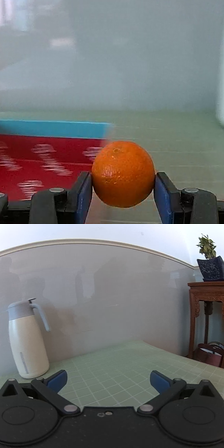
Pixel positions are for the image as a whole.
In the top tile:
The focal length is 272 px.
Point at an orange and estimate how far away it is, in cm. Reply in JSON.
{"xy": [123, 174], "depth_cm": 12.6}
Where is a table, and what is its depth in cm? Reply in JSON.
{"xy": [196, 127], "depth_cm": 41.4}
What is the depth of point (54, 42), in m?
0.48
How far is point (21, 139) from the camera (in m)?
0.33
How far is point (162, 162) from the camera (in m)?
0.33
